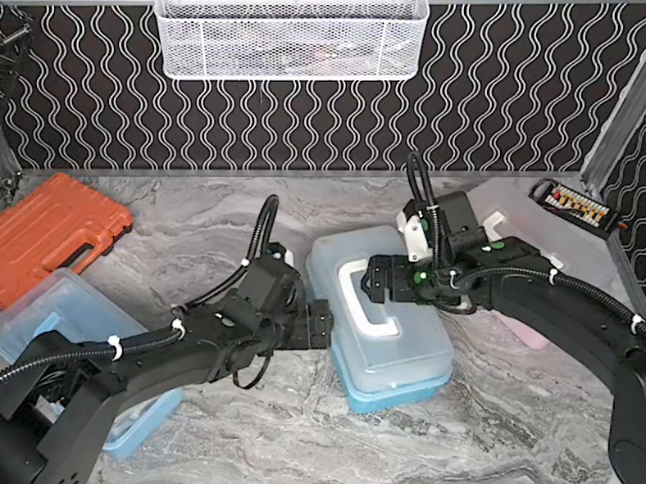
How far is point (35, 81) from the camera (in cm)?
110.7
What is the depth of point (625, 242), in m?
1.162
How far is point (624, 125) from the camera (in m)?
1.134
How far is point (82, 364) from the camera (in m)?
0.516
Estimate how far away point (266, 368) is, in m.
0.817
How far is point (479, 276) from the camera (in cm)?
66.0
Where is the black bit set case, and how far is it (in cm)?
(565, 201), 115.6 cm
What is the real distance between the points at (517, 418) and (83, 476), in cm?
66.8
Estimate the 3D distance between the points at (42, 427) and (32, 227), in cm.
63.7
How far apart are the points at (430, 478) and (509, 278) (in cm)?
37.2
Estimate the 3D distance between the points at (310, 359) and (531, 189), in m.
0.576
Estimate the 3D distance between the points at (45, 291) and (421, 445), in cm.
60.1
